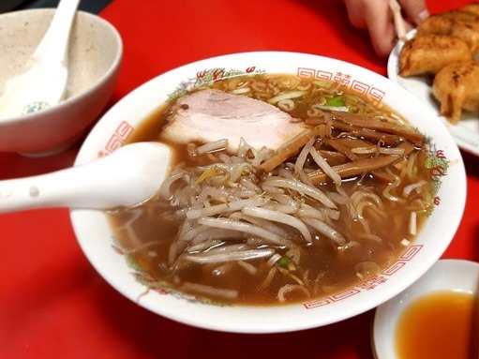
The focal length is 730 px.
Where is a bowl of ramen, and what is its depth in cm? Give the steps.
Location: (276, 192)
Opposite edges: (70, 215), (464, 172)
Size in pixels = sqrt((464 - 70)**2 + (215 - 172)**2) = 396 px
Actual size ~ 21.4 cm
Distance from the camera = focal length * actual size / size in pixels = 730 * 21.4 / 396 = 39.4 cm
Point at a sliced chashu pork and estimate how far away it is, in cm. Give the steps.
Location: (230, 121)
Opposite edges: (170, 115), (305, 127)
Size in pixels = sqrt((305 - 170)**2 + (127 - 115)**2) = 136 px
Actual size ~ 8.4 cm
Distance from the camera = focal length * actual size / size in pixels = 730 * 8.4 / 136 = 45.1 cm
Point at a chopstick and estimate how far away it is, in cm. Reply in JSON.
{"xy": [397, 19], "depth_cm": 57.1}
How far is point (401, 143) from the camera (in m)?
0.43
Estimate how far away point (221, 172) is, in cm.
40.1
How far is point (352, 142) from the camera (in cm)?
43.3
